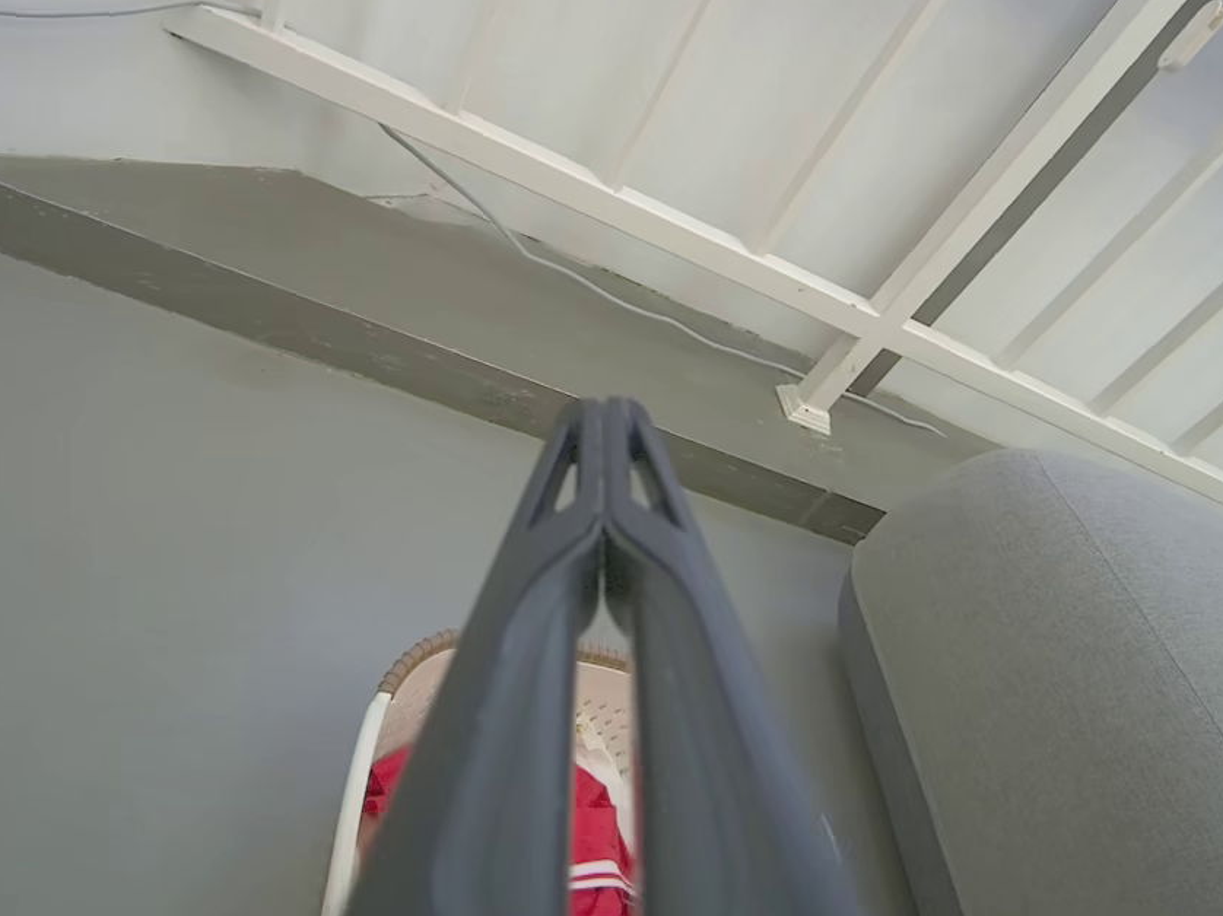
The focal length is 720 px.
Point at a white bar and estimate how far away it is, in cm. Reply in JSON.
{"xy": [326, 73], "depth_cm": 71.3}
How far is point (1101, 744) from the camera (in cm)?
45.5
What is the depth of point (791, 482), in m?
0.880
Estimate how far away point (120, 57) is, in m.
0.668
